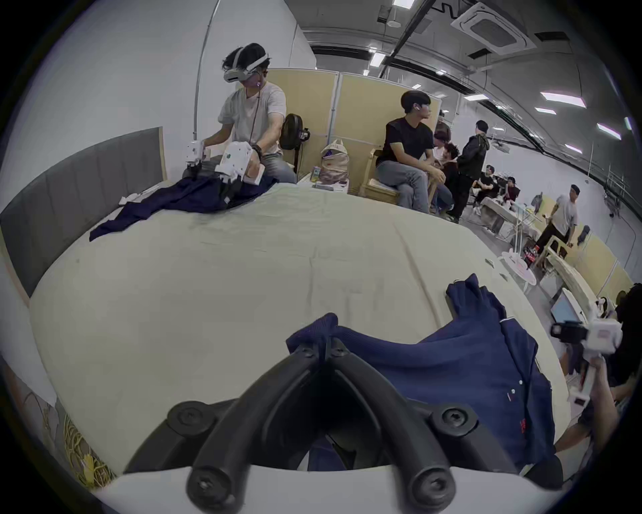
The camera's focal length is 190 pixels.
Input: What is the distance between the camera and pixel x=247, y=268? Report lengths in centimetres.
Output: 40.7 centimetres
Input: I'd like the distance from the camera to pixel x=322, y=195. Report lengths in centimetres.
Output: 84.8 centimetres
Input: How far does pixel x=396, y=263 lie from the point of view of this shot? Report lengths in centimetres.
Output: 50.1 centimetres
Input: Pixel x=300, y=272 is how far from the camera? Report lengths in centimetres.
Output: 42.2 centimetres
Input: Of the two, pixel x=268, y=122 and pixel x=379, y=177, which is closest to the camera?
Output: pixel x=268, y=122
